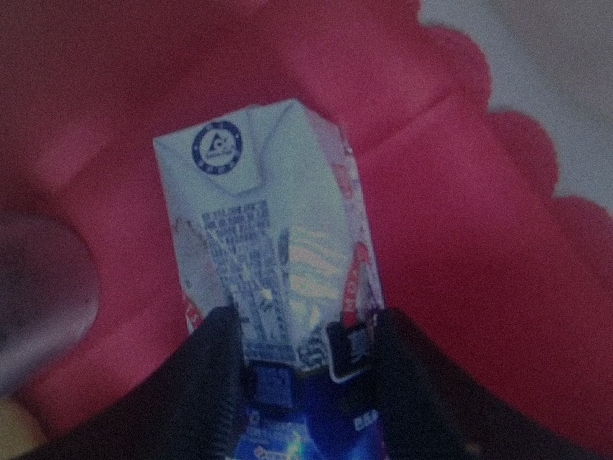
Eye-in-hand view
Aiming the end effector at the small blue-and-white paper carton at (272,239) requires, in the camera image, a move up.
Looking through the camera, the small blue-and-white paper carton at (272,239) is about 103 mm away.
